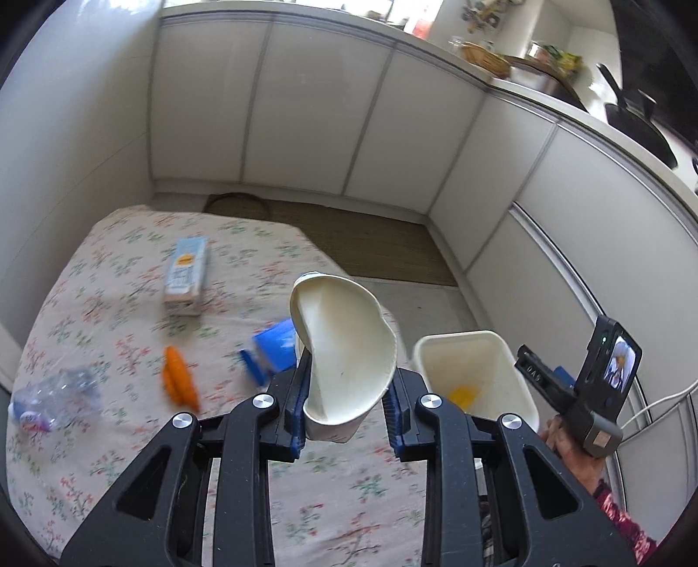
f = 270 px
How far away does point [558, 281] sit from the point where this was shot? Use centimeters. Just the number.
52.2
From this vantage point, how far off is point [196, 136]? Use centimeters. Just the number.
72.6
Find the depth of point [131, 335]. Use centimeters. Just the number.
26.3
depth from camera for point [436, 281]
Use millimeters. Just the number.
955
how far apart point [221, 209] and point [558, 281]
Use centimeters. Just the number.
109.8
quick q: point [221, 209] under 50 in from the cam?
Yes
